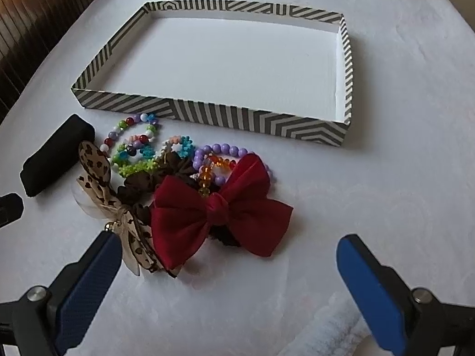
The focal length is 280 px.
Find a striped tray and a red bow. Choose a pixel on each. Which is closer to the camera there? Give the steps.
Striped tray: at (329, 130), depth: about 25.2 cm
Red bow: at (182, 219), depth: about 19.8 cm
Comparison: 19.8 < 25.2
Closer: red bow
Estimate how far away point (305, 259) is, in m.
0.216
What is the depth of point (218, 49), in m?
0.375
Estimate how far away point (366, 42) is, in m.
0.367
